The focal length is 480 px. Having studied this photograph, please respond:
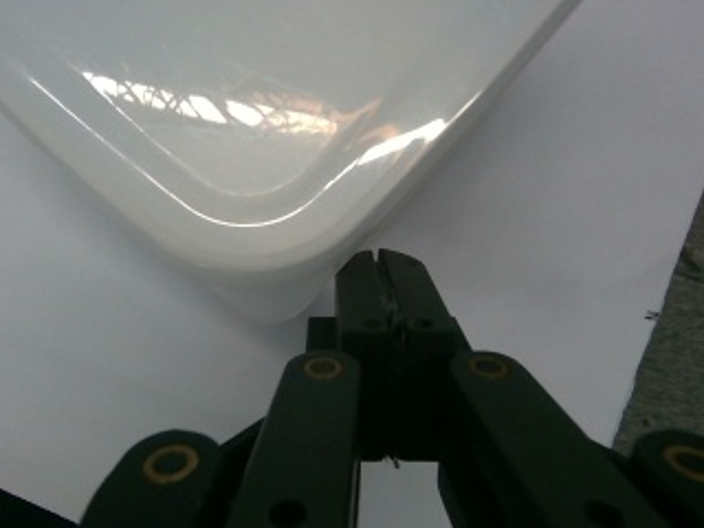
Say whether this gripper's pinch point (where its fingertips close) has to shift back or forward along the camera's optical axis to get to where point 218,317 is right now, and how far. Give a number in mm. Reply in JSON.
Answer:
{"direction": "forward", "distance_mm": 36}

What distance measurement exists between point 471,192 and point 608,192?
41mm

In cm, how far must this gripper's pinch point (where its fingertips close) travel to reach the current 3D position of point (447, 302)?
4.1

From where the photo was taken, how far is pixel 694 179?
0.15 metres

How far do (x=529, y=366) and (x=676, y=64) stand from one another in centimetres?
10.3

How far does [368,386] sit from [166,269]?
0.10m

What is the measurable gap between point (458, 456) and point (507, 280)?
84 mm

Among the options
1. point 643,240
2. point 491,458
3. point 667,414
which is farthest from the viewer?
point 667,414

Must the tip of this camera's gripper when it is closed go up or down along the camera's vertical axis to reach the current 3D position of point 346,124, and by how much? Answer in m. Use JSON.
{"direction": "up", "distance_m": 0.052}

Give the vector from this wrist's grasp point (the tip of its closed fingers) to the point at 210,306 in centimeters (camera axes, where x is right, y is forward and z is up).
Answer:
(-5.0, 3.7, -0.5)

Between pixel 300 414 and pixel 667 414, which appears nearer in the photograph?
pixel 300 414

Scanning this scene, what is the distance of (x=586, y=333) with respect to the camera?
0.14 meters

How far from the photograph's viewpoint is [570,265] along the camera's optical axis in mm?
146

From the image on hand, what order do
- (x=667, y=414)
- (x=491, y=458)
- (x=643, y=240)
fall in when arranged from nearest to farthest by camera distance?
(x=491, y=458)
(x=643, y=240)
(x=667, y=414)

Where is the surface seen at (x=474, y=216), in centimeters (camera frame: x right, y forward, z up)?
(3.7, 14.7, 1.4)

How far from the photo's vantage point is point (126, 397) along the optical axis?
0.487 ft

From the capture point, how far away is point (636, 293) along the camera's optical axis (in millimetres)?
145

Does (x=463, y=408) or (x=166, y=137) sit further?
(x=166, y=137)

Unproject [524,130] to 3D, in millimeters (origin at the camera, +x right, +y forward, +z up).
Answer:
(53, 148, 41)

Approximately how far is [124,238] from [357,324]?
0.10 m

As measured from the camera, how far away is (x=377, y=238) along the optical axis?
0.14 m

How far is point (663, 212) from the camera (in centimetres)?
14.6

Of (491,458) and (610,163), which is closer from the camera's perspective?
(491,458)

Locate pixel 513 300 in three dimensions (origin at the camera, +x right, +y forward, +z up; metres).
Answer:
(0.048, 0.145, -0.011)

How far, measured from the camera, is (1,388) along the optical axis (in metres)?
0.15

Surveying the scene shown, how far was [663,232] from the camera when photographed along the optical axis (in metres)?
0.15

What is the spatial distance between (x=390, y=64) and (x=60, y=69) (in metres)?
0.11
